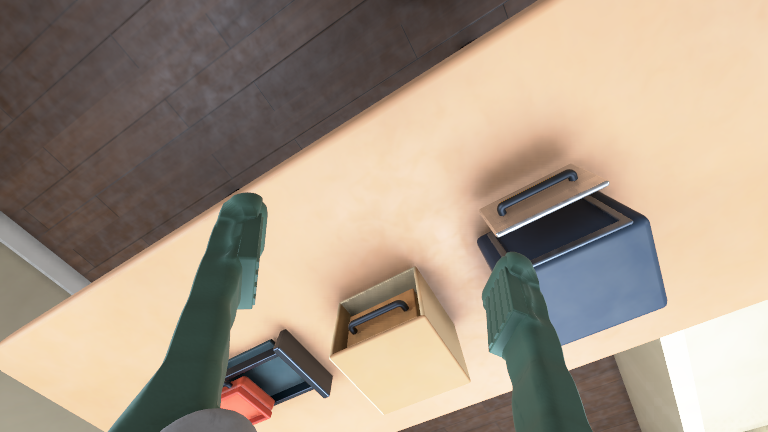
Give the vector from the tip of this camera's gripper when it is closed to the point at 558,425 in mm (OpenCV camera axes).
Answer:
(41, 33, -66)

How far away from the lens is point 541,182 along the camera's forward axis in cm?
28.1

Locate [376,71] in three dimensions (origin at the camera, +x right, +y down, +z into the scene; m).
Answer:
(-0.025, -0.479, 0.989)

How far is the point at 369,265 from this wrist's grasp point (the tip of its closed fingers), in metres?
0.25

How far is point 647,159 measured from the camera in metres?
0.33

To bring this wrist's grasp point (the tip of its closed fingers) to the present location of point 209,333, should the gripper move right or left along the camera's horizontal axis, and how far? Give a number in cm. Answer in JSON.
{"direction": "left", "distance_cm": 3.8}

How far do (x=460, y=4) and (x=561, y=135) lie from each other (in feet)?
2.69

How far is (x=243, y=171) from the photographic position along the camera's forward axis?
1.13 meters

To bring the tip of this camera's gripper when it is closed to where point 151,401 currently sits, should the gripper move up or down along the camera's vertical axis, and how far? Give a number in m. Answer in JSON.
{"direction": "down", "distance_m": 0.017}

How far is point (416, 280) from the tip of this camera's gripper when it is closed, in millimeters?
233

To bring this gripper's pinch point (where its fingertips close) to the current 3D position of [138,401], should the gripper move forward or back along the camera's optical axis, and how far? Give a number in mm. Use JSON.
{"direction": "back", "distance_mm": 83}

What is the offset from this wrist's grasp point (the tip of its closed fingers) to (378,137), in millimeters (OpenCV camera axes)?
(-5, -98, 179)

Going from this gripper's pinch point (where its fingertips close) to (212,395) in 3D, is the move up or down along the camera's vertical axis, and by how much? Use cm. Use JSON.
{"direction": "down", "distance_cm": 1.9}

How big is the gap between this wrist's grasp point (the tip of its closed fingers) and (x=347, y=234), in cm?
23.3

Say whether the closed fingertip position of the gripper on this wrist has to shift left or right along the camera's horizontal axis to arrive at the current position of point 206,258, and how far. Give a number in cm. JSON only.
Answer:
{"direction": "left", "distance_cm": 5.2}

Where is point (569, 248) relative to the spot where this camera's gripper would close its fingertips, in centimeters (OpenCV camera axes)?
(16.9, 1.4, 13.5)

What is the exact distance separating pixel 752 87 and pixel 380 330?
0.45m

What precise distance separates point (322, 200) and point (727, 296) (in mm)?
563

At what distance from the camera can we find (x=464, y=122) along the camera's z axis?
1.011 ft

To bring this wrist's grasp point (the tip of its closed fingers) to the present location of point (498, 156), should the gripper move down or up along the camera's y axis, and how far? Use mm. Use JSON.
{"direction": "up", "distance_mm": 80}
